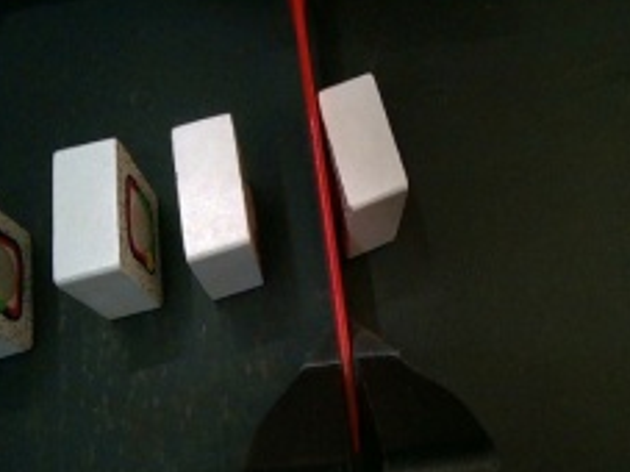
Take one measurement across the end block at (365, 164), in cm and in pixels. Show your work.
True size ≈ 2.1 cm
Edges: (334, 170), (397, 158)
Size in the image = √((397 − 334)² + (170 − 158)²) = 64 px
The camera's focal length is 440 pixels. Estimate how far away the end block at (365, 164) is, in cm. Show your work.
Distance = focal length × true size / size in the image = 440 × 2.1 / 64 = 14.4 cm
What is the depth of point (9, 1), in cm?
21.0
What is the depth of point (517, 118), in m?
0.19
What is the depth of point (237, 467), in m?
0.16
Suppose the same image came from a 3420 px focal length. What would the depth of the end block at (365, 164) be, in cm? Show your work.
Distance = focal length × true size / size in the image = 3420 × 2.1 / 64 = 112.2 cm
